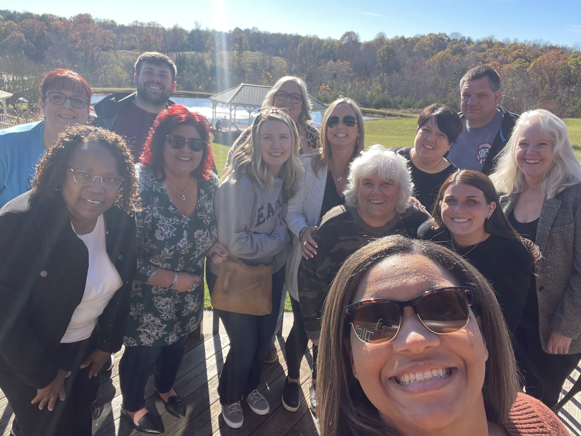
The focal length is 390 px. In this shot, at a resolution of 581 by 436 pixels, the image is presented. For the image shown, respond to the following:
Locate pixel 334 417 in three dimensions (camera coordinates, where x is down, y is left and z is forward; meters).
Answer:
(0.58, -0.13, 1.11)

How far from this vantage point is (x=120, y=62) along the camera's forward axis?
6129 cm

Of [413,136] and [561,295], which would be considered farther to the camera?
[413,136]

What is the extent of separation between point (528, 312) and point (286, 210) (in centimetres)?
154

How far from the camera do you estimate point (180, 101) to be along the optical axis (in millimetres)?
56933

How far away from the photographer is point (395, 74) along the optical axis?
205 ft

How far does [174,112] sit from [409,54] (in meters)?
75.6

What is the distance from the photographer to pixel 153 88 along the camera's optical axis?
10.8 feet

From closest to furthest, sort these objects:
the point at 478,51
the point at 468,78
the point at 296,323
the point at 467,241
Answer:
1. the point at 467,241
2. the point at 296,323
3. the point at 468,78
4. the point at 478,51

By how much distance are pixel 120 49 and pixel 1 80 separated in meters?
42.7

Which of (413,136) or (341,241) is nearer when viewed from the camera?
(341,241)

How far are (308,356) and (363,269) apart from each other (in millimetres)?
2076

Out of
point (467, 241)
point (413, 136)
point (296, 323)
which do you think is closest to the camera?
point (467, 241)

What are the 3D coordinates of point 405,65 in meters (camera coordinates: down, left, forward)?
(-25.75, -19.50, 65.10)

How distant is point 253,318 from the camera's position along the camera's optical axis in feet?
7.93

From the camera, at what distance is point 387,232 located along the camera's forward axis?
2173mm

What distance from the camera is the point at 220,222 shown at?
7.74 feet

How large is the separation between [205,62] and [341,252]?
76450mm

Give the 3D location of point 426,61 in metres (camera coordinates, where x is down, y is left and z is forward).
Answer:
(-25.70, -22.38, 63.35)

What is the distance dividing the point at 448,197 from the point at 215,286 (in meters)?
1.43

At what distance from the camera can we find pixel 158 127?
2.15 metres

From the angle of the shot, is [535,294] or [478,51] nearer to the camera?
[535,294]

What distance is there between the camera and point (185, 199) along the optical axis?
220 centimetres
